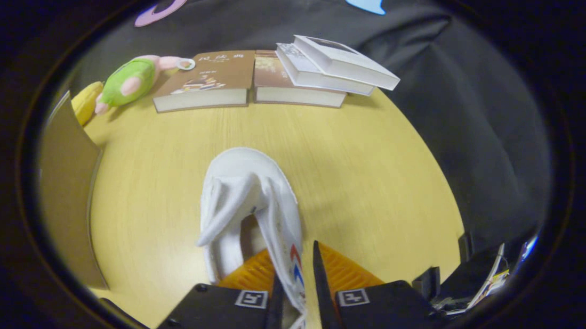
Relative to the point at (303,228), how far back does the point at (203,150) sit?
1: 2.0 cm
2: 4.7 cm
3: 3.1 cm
3
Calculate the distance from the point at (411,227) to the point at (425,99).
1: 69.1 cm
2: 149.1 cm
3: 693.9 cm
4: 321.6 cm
1
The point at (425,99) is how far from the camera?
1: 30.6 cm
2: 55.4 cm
2
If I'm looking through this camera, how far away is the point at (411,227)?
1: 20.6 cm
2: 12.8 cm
1
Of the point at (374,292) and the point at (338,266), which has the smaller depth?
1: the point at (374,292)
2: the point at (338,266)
1
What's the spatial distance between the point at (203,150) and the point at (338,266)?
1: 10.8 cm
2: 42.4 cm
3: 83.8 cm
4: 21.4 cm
4
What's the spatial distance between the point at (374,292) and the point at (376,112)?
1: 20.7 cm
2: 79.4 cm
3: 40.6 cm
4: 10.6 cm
3
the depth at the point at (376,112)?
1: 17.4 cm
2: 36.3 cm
2
